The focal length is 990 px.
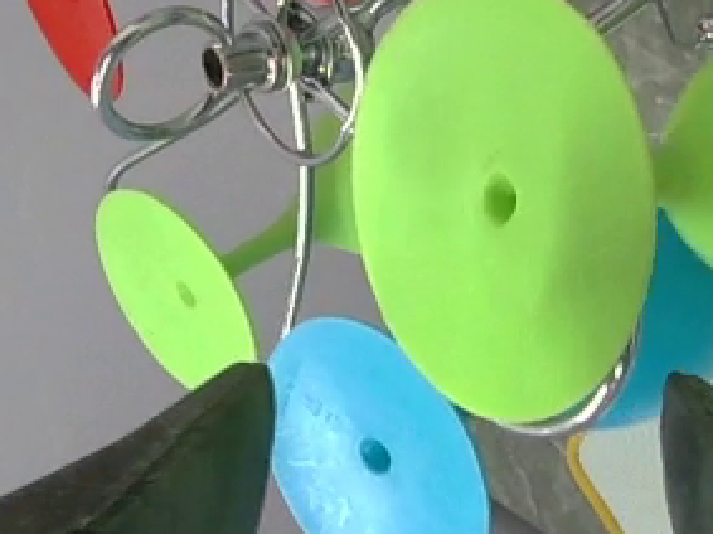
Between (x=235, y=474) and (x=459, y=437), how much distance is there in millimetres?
95

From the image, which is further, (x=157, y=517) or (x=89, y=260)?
(x=89, y=260)

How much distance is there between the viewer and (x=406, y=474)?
23.8cm

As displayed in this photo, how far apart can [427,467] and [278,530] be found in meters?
0.604

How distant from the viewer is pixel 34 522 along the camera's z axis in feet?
0.296

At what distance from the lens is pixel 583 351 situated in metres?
0.152

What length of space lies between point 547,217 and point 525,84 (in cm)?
2.2

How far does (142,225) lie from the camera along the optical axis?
30.8cm

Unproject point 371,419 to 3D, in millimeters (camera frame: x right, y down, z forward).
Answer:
(4, 37, 241)

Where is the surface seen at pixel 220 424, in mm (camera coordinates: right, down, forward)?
(-16, 19, 124)

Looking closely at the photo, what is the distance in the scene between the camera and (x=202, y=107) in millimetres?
240

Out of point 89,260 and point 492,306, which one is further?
point 89,260

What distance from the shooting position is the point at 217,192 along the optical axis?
69.2cm

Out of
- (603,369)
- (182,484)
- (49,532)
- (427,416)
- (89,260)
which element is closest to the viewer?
(49,532)

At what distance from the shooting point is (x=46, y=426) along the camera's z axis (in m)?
0.670

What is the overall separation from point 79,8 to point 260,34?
0.101 m

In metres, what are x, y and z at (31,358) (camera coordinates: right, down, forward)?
(-0.203, 0.058, 0.650)

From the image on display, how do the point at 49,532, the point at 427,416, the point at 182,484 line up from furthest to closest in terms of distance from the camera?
the point at 427,416, the point at 182,484, the point at 49,532

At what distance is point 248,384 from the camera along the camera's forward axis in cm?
13.7

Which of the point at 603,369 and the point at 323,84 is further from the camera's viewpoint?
the point at 323,84

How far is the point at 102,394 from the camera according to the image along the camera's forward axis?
2.250 feet

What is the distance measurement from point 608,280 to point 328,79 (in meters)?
0.114
